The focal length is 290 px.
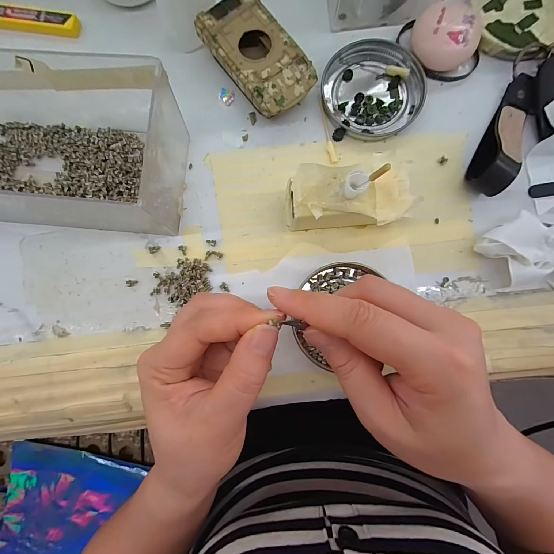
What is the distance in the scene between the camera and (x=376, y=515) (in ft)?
0.640

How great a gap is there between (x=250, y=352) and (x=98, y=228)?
0.174 meters

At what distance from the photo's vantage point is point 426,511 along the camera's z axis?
0.199 m

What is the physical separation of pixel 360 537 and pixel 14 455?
22.81 inches

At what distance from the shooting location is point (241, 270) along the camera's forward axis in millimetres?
223

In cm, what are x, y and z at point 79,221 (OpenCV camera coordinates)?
(-15.9, -4.4, 22.0)

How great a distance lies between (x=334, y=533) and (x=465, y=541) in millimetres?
78

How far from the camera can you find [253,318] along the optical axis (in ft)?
0.454

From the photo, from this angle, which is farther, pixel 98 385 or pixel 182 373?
pixel 98 385

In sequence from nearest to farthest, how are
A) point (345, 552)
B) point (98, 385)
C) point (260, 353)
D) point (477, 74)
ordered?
point (260, 353), point (345, 552), point (98, 385), point (477, 74)

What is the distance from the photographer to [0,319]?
0.211 m

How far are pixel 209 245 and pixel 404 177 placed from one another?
0.146m

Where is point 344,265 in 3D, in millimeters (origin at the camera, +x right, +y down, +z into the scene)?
(49, -8, 219)

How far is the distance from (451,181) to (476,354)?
0.532ft

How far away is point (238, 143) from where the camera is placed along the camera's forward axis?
0.235m

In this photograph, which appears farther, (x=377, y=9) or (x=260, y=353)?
(x=377, y=9)

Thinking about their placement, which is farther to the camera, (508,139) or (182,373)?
(508,139)

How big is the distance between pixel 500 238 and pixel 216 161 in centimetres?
21.8

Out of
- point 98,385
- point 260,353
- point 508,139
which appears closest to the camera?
point 260,353

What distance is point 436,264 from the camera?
23.0 centimetres

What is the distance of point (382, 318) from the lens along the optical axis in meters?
0.125

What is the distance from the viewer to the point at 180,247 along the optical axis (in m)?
0.219

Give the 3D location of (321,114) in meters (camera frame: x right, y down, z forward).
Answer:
(0.034, -0.130, 0.240)
